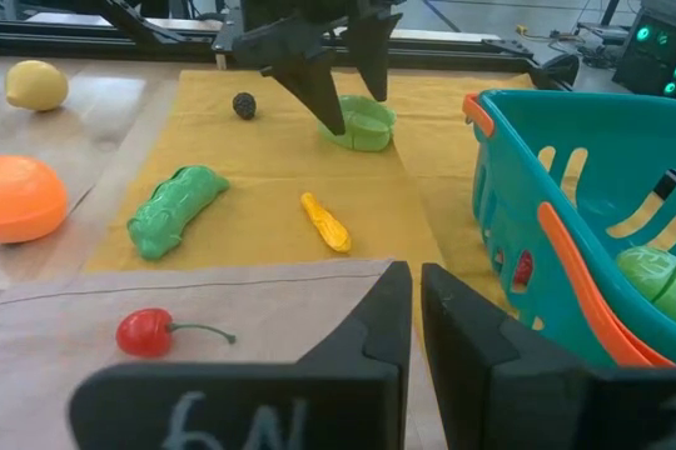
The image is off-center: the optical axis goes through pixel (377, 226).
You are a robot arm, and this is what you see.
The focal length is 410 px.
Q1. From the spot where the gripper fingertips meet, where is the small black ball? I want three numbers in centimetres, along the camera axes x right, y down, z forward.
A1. (-13.9, -13.3, 29.0)

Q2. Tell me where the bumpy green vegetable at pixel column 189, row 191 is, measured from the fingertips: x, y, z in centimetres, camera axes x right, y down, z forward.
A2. (-13.7, -3.9, 16.8)

